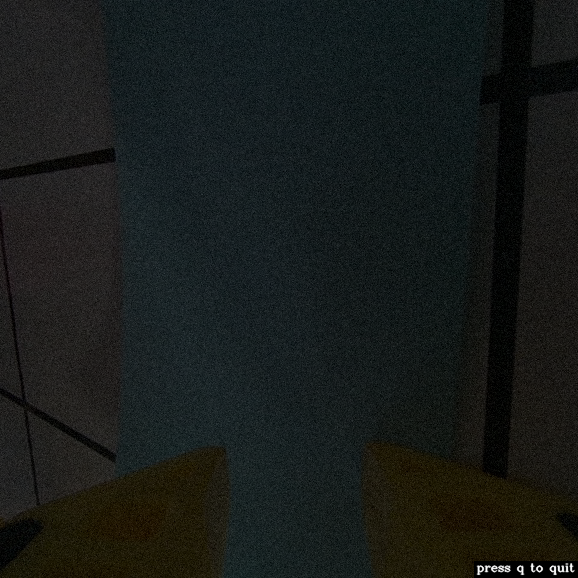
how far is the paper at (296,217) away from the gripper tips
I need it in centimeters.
about 5 centimeters
